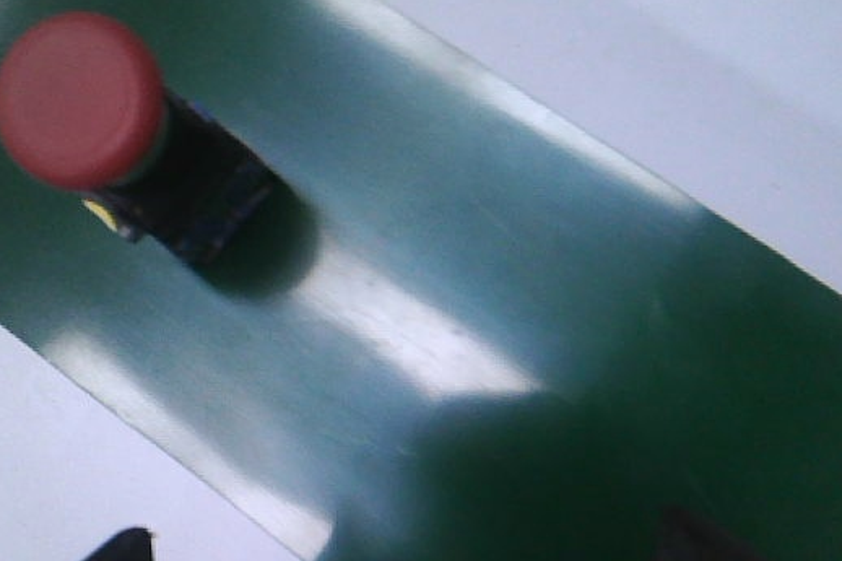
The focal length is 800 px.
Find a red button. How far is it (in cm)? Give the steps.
Pixel: (75, 95)
Opposite edges: (17, 162), (140, 39)
Apparent size = √((140 − 17)² + (162 − 39)²) = 174 px
True size ≈ 3.0 cm
Distance = focal length × true size ÷ apparent size = 800 × 3.0 ÷ 174 = 13.8 cm
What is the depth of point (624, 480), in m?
0.22
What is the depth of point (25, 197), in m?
0.25
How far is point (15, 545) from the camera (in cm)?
31.7
